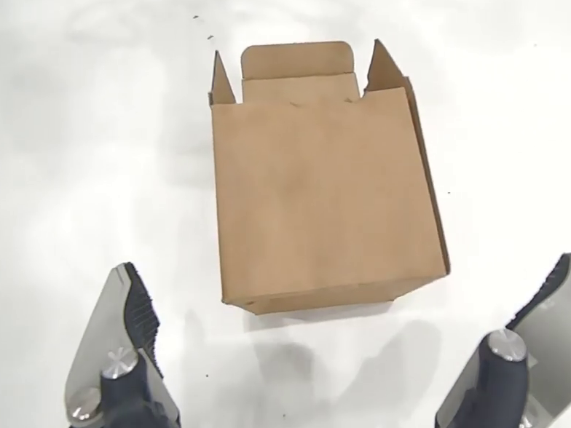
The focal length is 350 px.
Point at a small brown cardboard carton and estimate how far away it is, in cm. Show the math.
Pixel: (328, 215)
Opposite edges: (216, 182), (428, 168)
Size in the image = sqrt((428 - 216)^2 + (182 - 168)^2) = 212 px
Real size ≈ 8.0 cm
Distance from the camera = focal length * real size / size in the image = 350 * 8.0 / 212 = 13.2 cm
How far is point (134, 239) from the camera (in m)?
0.21
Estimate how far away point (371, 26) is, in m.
0.26
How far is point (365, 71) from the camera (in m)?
0.25
